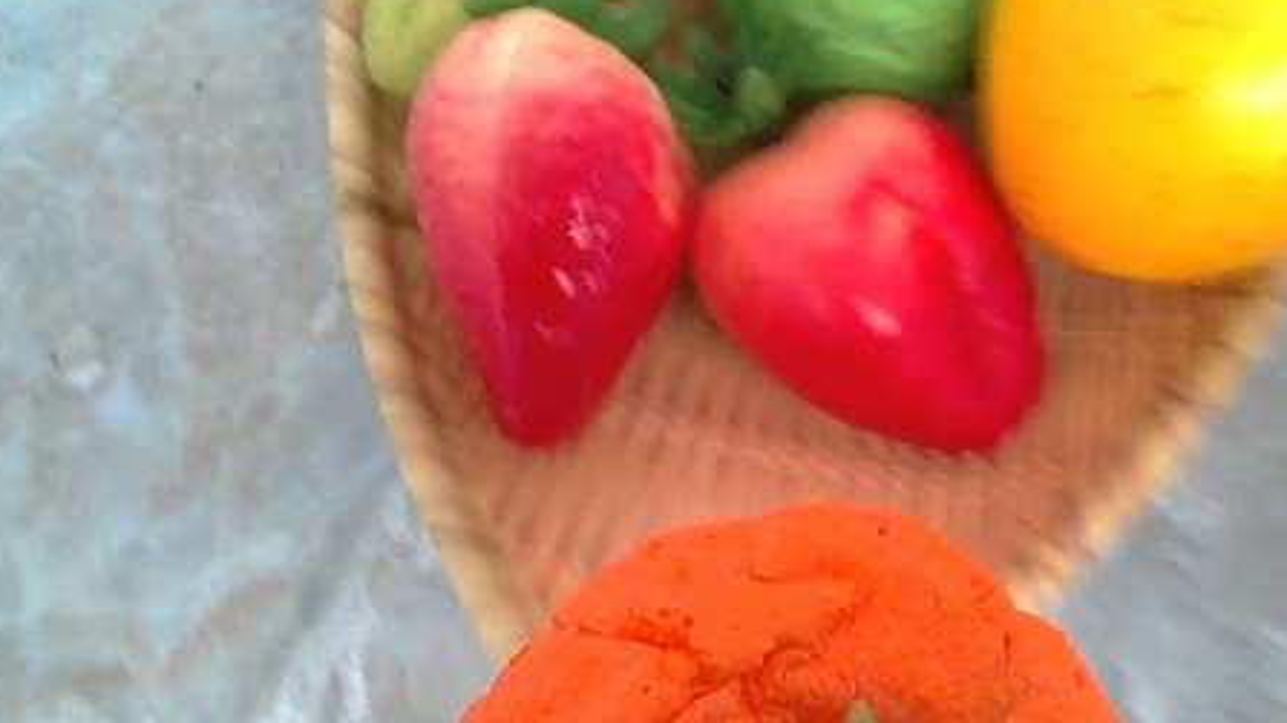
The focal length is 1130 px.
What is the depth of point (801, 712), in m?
0.072
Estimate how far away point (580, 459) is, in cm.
22.0
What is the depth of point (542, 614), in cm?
19.0
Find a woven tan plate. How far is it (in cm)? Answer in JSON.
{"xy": [695, 439], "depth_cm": 23.0}
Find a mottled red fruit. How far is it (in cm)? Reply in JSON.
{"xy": [548, 165], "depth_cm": 18.6}
